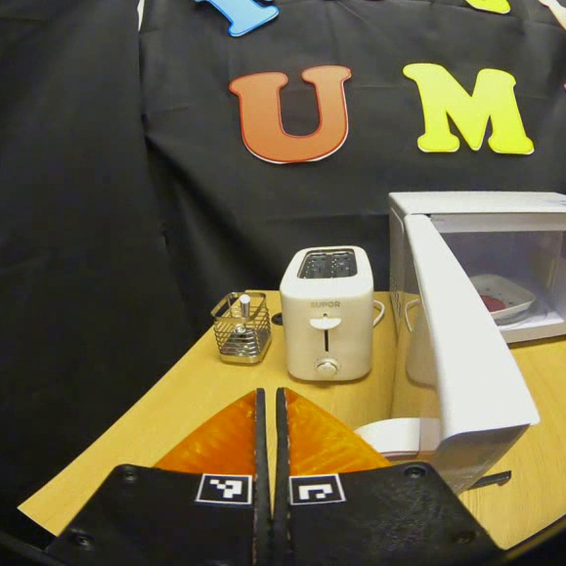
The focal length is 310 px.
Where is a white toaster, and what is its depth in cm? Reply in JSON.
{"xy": [327, 280], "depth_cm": 39.0}
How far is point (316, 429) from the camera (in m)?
0.10
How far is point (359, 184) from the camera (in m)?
0.70
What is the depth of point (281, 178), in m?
0.72
